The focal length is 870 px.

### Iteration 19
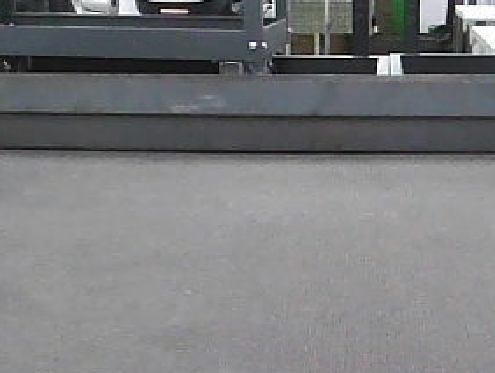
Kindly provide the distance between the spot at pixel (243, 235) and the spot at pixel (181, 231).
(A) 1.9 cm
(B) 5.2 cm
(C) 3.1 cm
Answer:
B
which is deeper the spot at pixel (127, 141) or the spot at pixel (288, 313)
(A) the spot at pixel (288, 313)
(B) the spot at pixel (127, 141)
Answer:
B
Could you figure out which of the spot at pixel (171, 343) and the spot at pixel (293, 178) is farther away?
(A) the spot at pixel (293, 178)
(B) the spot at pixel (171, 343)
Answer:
A

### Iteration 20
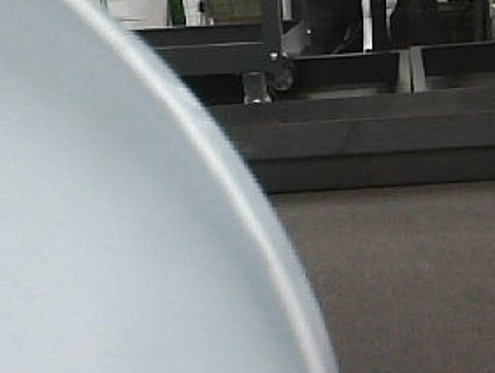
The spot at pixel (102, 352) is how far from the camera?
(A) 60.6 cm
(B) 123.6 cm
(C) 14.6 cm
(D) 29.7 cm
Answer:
C
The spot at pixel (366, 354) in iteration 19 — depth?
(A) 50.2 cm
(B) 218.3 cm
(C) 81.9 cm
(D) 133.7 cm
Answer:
A
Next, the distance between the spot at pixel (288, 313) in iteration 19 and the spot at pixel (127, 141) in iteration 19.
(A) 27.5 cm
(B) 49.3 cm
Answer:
B
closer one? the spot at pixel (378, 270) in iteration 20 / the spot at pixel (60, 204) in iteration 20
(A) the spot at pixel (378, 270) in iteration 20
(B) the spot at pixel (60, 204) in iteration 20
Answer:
B
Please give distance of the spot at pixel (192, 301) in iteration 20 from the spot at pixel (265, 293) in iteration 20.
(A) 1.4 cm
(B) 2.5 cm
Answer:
A
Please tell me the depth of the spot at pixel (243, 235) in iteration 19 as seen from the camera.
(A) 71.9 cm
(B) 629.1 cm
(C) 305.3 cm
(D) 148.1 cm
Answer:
A
